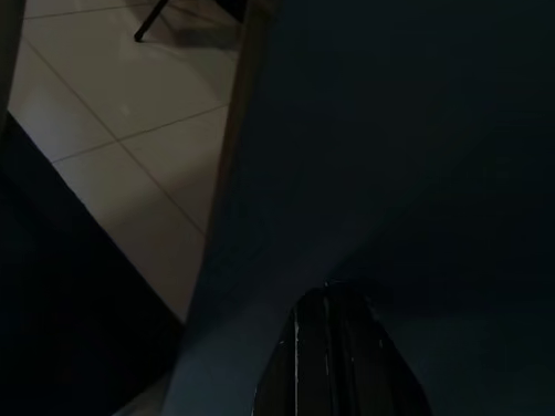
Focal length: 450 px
### Give me the depth of pixel (291, 86). A rough figure will do.
91 mm

### From where this photo was taken, how far away is pixel (289, 228)? A rough figure will do.
110 mm

### How far from the camera would you say pixel (418, 60) is? A rough figure will do.
76 mm

### Pixel (333, 376) is how far from the camera? A rough figure will do.
75 mm

### Taking 100 mm as the threshold, is pixel (352, 1) beyond it from the camera? True or false?
false

### How far from pixel (426, 164) is pixel (352, 1)? A rough figure will do.
32 mm

### distance camera pixel (426, 164)
A rough figure will do.
81 mm

### Estimate the camera's range to pixel (396, 211). A rough figure will do.
90 mm

